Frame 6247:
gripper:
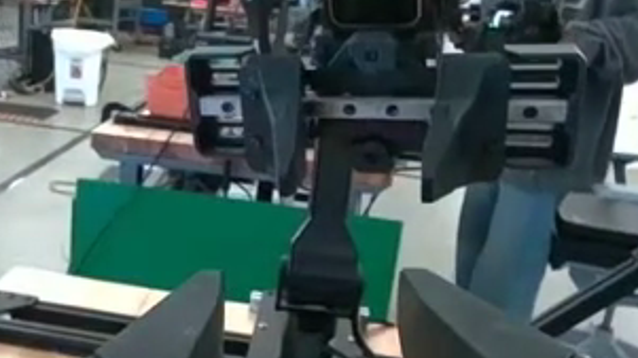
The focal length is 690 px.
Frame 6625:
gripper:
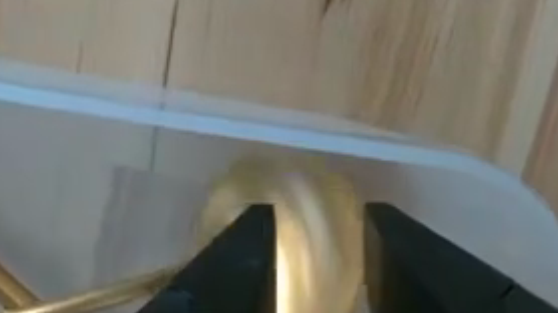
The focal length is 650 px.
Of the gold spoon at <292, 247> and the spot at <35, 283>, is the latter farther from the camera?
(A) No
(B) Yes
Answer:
B
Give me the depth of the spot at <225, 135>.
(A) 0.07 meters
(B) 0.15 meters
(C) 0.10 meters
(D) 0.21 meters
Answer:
B
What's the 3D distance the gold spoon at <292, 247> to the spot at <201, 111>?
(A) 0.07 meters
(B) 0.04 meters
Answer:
B
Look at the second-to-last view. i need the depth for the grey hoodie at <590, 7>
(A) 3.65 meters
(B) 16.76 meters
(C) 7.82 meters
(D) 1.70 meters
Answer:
D
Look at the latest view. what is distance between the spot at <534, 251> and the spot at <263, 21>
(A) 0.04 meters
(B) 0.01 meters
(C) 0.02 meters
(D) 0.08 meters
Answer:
D
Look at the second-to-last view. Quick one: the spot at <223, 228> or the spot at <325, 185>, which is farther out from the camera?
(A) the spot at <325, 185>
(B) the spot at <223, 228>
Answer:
B
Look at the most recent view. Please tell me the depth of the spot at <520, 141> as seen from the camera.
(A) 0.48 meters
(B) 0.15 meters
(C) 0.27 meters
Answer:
B
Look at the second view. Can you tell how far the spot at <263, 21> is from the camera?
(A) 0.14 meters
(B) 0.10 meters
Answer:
A
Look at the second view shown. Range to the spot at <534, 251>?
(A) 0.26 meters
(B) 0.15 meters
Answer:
B
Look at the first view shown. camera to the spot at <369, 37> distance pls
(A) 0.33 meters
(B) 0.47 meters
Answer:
A
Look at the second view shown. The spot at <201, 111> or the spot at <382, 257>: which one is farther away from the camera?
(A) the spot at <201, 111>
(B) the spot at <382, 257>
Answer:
A
